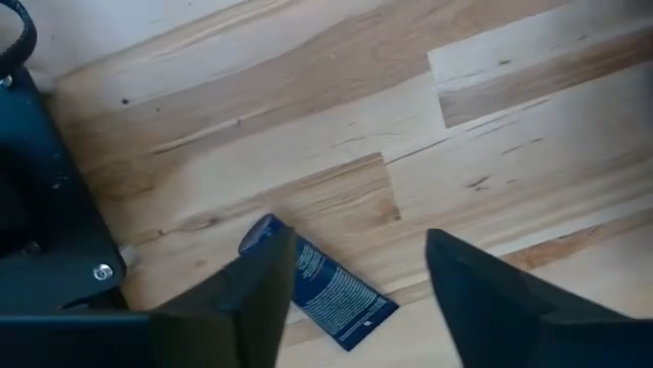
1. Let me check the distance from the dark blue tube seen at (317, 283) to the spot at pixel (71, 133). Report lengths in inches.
6.6 in.
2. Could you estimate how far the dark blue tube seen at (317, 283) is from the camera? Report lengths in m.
0.205 m.
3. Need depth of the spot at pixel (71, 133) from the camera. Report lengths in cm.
18.9 cm.
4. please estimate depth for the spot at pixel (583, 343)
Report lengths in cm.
4.6 cm.
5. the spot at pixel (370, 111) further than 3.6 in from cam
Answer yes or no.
Yes.
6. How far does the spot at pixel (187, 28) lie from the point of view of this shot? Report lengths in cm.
18.0 cm.
